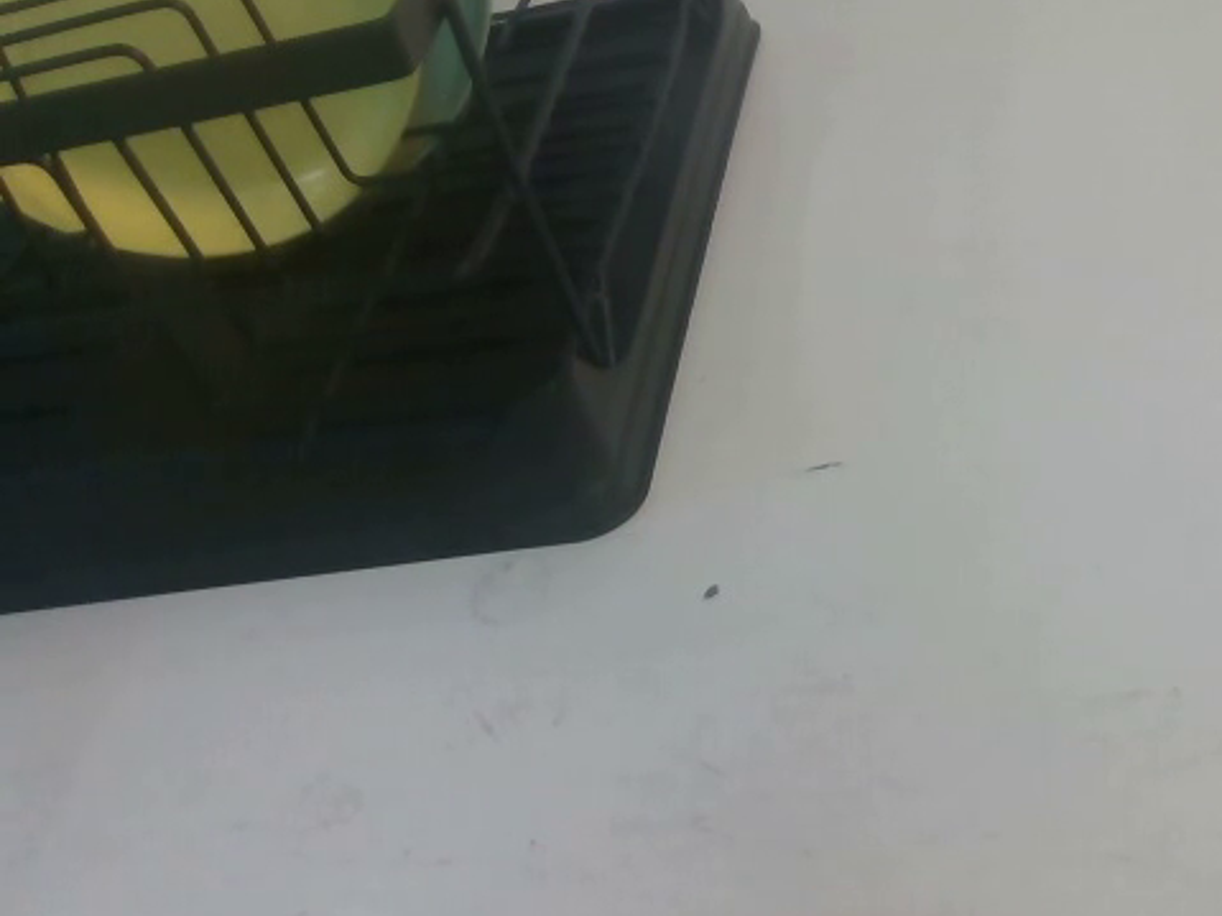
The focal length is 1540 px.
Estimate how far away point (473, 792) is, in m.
0.32
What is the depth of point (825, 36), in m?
0.54
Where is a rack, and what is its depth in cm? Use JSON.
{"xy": [427, 378], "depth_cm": 37.7}
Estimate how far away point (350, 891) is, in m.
0.31
